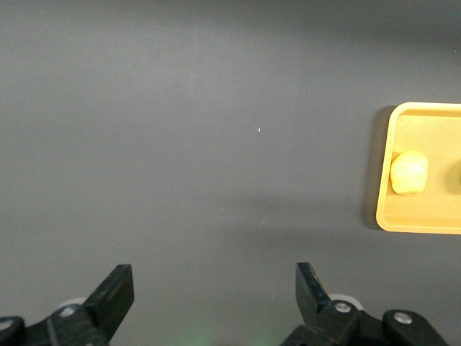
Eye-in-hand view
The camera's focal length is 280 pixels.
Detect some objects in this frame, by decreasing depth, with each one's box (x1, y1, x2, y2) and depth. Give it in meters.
1. yellow plastic tray: [377, 102, 461, 234], 0.566 m
2. yellow lemon: [390, 151, 429, 196], 0.533 m

